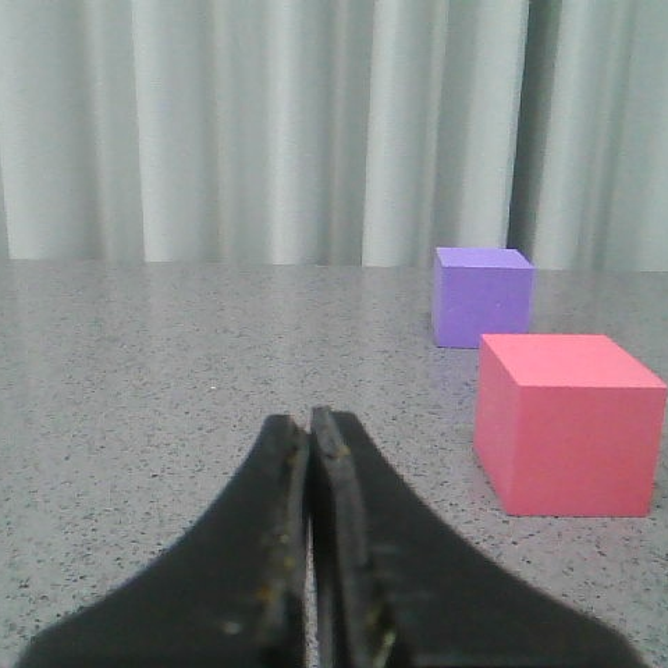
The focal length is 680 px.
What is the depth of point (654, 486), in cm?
31.5
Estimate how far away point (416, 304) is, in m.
0.585
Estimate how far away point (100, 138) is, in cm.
72.1
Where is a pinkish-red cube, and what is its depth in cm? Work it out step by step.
Position in the image: (571, 409)
Endpoints: (476, 422), (661, 427)
Span in the image = √((661 - 476)² + (427 - 422)²) = 185 px
Real span ≈ 8.1 cm
Distance = focal length · real span / span in the image = 680 · 8.1 / 185 = 29.8 cm
